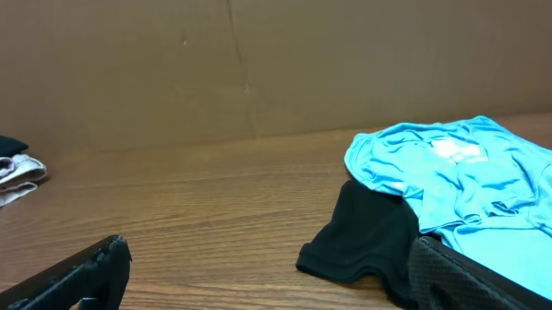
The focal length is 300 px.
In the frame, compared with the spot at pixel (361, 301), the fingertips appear higher.
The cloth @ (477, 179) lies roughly 36.8 cm from the fingertips.
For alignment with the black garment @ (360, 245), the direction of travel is right.
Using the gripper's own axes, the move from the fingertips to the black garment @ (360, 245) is 10.1 cm to the right, 17.1 cm down and 18.3 cm forward.
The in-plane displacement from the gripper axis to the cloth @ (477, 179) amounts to 25.2 cm to the right and 11.9 cm down.
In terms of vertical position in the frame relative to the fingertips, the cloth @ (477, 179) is further up.
